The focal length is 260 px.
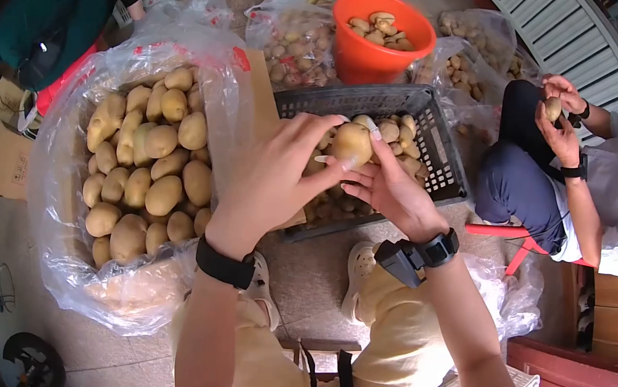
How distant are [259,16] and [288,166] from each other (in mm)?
956

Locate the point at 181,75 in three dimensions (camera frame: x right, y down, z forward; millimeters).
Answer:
(-239, -224, 408)

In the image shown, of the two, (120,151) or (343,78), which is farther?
(343,78)

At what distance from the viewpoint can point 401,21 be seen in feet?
2.591

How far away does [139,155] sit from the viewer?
360 millimetres

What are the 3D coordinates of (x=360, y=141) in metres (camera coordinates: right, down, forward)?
(0.055, -0.056, 0.274)

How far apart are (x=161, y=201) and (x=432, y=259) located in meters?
0.373

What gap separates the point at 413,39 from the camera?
78.9 cm

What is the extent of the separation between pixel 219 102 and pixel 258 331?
1.148ft

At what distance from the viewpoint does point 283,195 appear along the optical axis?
0.745 ft

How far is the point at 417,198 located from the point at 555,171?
0.668m

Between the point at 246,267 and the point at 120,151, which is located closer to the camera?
the point at 246,267

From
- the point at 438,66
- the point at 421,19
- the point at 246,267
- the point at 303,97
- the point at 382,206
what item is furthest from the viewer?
the point at 438,66

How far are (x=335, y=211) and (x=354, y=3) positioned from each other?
758 millimetres

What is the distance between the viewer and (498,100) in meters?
1.005

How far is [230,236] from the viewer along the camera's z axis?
21.6 cm

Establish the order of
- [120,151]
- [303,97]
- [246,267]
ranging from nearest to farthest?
[246,267] → [120,151] → [303,97]

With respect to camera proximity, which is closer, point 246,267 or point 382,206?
point 246,267

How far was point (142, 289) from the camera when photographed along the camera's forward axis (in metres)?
0.331

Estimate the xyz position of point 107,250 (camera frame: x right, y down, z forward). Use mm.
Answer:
(-339, 79, 331)

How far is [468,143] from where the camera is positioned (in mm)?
954

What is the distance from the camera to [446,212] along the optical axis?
856 mm

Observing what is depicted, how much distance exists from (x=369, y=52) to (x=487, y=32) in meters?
1.020
